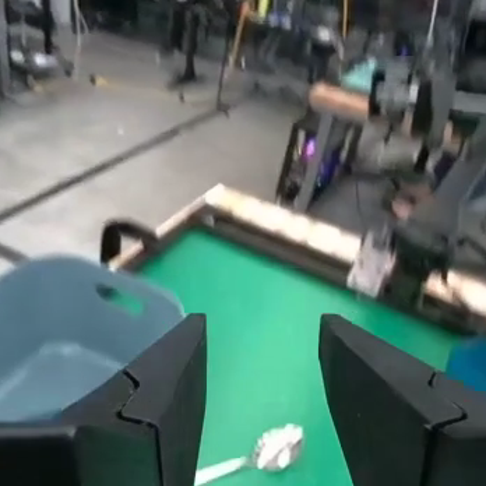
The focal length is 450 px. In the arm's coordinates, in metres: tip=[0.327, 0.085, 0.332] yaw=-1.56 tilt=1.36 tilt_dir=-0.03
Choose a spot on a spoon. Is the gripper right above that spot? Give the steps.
Spoon: at (278, 446)
Spot straight below the gripper: below the picture
Error right in the picture ≈ 0.102 m
Error up in the picture ≈ 0.193 m
Picture right, in the arm's axes = (cos(yaw), sin(yaw)) = (cos(-1.56), sin(-1.56)) = (0.011, -1.000)
Picture up, in the arm's axes = (-sin(yaw), cos(yaw)) = (1.000, 0.011)
Move = error right × picture right + error up × picture up = 0.102 × (0.011, -1.000) + 0.193 × (1.000, 0.011) = (0.194, -0.100) m
Goal = tip + move = (0.327, 0.085) + (0.194, -0.100) = (0.521, -0.015) m
Distance to move = √(0.194² + (-0.100)²) = 0.218 m
Lined up (within 0.02 m)? 0.218 ≥ 0.02, so no
